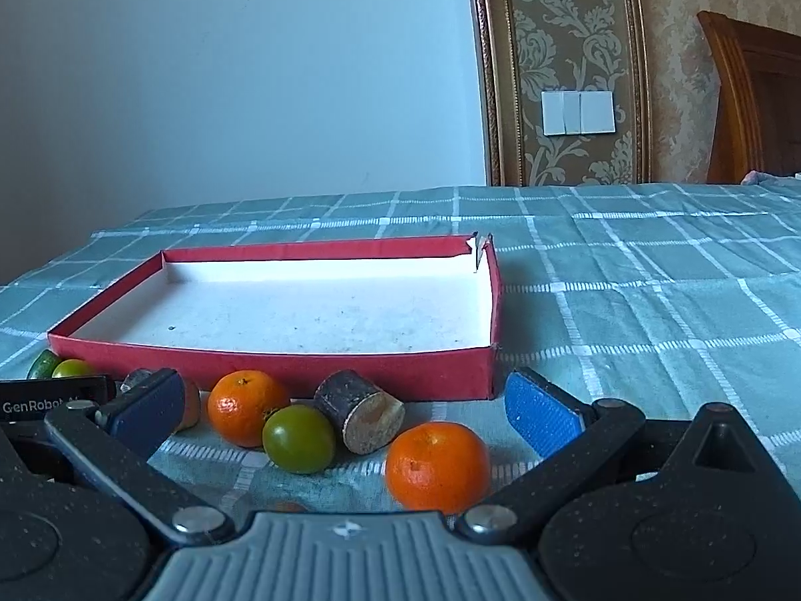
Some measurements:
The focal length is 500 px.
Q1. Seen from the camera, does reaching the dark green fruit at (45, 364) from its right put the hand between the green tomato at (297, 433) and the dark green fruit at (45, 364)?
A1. yes

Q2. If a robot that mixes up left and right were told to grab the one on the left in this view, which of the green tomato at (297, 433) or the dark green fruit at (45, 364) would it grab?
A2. the green tomato

